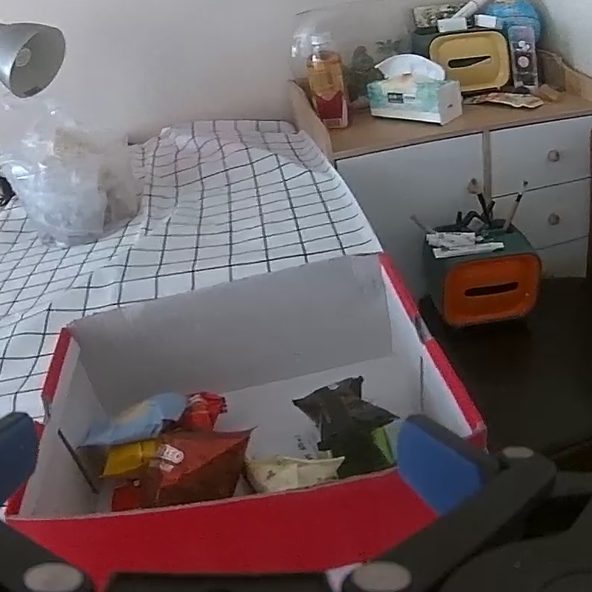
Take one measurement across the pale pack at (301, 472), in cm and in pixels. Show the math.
Actual size ≈ 6.0 cm
Endpoints: (248, 477), (338, 469)
Apparent size = sqrt((338 - 248)^2 + (477 - 469)^2) = 90 px
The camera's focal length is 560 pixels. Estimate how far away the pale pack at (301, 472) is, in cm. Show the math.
Distance from the camera = focal length * actual size / apparent size = 560 * 6.0 / 90 = 37.3 cm
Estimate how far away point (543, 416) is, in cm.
74.3
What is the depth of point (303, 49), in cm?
103.5
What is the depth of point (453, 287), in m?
0.880
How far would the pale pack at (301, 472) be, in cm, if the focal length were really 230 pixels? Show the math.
Distance from the camera = focal length * actual size / apparent size = 230 * 6.0 / 90 = 15.3 cm
